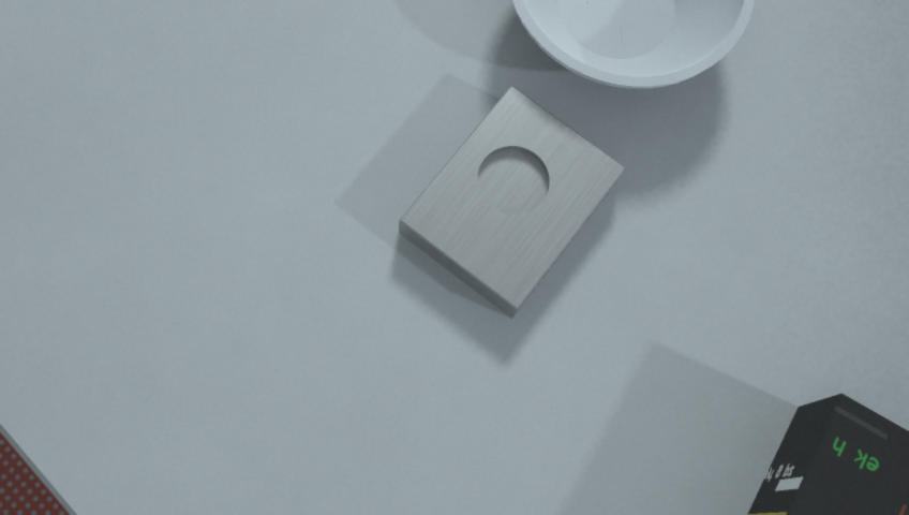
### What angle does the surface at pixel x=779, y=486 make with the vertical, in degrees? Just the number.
0

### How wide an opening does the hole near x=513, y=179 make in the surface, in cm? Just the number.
2.4

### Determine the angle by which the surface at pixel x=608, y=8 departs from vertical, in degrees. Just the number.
90

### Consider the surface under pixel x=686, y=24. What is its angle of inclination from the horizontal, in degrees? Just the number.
41

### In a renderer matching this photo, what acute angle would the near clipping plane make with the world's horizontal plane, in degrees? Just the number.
16

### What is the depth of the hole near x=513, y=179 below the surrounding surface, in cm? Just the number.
0.3

